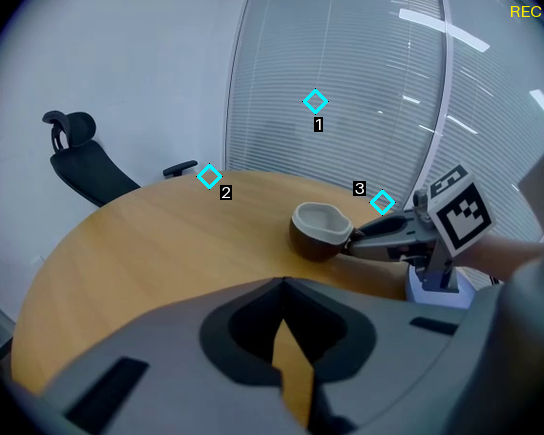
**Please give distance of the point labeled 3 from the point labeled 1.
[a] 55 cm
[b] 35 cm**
[a] 55 cm

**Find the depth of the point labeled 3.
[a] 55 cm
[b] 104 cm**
[a] 55 cm

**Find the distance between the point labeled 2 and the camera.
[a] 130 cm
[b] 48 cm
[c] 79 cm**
[b] 48 cm

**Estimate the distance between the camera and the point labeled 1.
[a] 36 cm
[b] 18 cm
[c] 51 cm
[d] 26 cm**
[c] 51 cm

